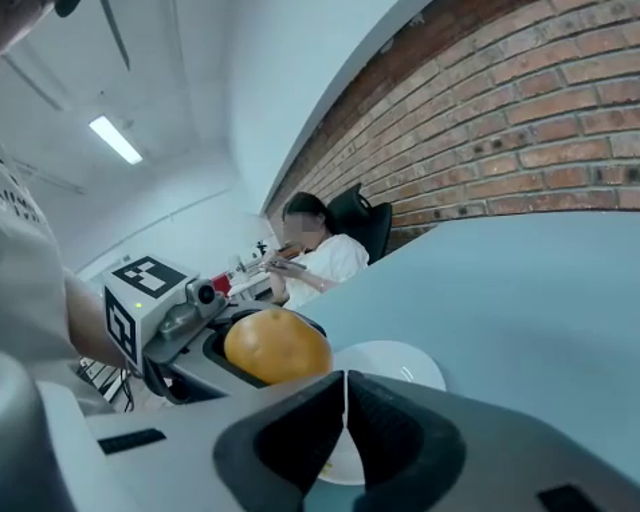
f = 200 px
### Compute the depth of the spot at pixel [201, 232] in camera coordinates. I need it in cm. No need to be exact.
348

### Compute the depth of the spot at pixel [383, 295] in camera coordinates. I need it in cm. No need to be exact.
36

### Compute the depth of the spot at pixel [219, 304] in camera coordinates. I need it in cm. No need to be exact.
19

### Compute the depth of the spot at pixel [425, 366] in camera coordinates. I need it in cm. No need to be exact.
16

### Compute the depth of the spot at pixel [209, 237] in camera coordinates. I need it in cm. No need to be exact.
353

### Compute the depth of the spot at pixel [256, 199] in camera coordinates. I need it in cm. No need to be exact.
314

